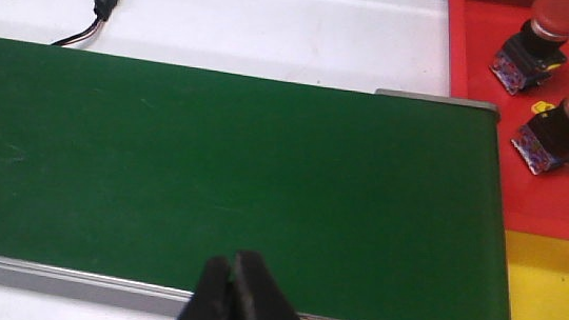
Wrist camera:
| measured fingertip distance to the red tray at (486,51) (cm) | 40.6 |
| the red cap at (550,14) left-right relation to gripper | right |
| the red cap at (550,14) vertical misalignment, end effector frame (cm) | up 3.5 |
